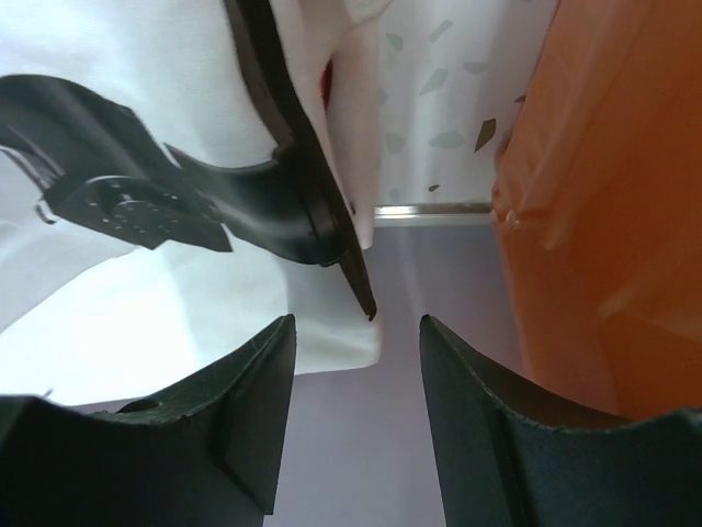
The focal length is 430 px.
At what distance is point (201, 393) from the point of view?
0.256 feet

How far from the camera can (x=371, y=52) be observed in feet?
0.544

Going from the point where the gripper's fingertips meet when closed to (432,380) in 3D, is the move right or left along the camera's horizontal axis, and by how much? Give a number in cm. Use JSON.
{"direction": "right", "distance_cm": 2.2}

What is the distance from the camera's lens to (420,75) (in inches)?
7.39

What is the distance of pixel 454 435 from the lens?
0.305ft

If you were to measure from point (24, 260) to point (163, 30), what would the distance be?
0.112 meters

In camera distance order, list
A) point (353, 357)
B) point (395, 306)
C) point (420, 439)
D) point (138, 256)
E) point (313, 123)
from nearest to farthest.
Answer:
point (313, 123)
point (138, 256)
point (353, 357)
point (420, 439)
point (395, 306)

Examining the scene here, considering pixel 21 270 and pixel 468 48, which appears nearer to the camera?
pixel 21 270

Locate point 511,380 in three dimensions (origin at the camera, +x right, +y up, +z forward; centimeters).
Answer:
(3.1, -2.2, 8.8)

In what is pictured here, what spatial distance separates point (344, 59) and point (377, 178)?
7.7 cm

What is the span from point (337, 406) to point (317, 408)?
0.010m

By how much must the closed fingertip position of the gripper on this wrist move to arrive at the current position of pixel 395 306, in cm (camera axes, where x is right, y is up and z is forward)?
(2.3, -0.4, 11.2)

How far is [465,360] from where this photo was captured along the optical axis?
97 mm

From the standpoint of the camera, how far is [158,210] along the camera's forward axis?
12.5 cm

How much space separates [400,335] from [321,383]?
53 mm

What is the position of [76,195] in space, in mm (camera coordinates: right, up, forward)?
(-82, 21, 123)

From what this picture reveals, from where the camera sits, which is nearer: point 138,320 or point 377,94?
point 138,320

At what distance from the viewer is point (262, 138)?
8.3cm

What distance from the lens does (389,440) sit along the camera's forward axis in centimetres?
21.4

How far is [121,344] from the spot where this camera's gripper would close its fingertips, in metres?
0.086

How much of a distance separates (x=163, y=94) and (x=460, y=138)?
0.163m

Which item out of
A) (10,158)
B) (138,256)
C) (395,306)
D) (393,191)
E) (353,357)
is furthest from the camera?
(395,306)

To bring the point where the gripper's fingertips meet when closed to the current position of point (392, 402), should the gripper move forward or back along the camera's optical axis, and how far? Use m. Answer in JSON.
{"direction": "forward", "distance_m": 0.077}

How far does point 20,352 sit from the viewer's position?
153mm

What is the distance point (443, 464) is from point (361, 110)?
13.7cm

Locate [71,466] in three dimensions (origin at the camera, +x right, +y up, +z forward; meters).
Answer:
(-0.027, -0.018, 0.039)

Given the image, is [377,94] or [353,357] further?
[377,94]
